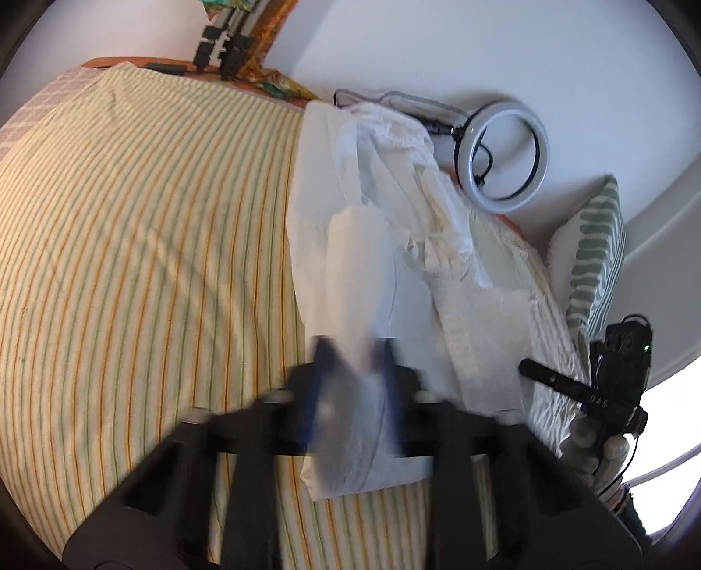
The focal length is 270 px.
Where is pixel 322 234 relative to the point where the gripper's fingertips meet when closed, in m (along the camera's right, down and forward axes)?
(-0.020, -0.067, 0.052)

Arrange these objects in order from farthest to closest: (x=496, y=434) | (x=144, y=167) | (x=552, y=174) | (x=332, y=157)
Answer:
(x=552, y=174) > (x=332, y=157) > (x=144, y=167) > (x=496, y=434)

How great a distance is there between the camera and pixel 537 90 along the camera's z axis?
332 mm

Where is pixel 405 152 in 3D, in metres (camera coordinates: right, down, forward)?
(0.077, -0.185, 0.353)

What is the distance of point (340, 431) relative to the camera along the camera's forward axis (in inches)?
4.28

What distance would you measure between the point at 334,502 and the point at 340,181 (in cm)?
24.6

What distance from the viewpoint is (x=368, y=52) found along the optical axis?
308 mm

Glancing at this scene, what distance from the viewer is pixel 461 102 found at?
0.386 meters

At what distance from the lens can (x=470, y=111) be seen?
1.317ft

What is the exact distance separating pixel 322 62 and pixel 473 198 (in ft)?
1.227

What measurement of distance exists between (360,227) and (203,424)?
0.401 ft

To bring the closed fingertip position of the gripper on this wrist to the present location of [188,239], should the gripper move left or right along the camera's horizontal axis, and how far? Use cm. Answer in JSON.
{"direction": "left", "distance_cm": 10.9}

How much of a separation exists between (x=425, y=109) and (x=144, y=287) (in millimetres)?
492

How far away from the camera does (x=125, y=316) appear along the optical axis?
0.359ft

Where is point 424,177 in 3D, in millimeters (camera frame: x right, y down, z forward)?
(100, -143, 344)

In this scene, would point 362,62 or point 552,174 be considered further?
point 552,174

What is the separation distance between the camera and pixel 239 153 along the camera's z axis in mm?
215

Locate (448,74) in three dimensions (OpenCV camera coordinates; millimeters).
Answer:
(166, -355, 339)

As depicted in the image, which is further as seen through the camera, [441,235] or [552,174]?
[552,174]

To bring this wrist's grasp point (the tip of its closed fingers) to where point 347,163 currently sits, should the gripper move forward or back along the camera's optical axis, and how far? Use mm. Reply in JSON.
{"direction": "forward", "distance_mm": 114}

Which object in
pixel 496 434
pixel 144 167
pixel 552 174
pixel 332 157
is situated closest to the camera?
pixel 496 434

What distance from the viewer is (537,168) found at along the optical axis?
0.463 metres

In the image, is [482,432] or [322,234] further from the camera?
[322,234]

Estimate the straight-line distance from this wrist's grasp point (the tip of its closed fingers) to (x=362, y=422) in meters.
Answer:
0.036

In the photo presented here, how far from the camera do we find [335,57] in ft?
1.031

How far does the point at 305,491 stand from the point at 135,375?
113 millimetres

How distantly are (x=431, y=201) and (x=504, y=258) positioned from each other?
22.7 centimetres
